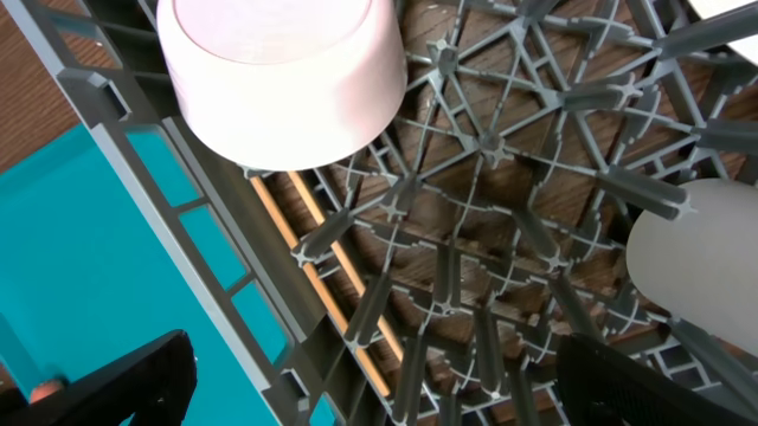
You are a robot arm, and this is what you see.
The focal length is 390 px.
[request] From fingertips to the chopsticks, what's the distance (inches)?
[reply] The chopsticks sits 7.1 in from the gripper's fingertips.
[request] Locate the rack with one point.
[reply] (498, 154)
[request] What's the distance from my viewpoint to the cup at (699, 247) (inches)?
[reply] From the lens, the cup at (699, 247) is about 6.5 in away.
